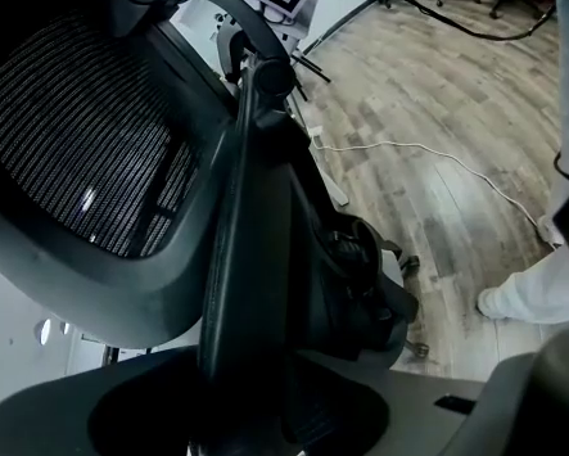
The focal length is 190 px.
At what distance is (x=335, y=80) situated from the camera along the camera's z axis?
1.912 meters

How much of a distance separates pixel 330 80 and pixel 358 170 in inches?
55.69

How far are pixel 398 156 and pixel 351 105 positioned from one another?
77.7 cm

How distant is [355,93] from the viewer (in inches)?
64.29

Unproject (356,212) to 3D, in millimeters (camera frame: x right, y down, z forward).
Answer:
(452, -100, 1232)

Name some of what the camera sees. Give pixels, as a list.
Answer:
- chair [87,143]

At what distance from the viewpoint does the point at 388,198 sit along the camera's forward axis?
1.114 meters

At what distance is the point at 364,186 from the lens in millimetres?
1258

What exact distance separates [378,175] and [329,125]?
0.805m

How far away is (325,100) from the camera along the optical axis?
190.1cm

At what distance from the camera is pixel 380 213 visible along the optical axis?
1115 mm

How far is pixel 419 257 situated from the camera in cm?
89.5

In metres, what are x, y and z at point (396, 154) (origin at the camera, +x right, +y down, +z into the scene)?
(0.710, -0.463, 1.171)

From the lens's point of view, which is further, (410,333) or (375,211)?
(375,211)

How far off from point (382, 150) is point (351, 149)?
0.830ft

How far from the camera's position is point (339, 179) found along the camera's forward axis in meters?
1.421
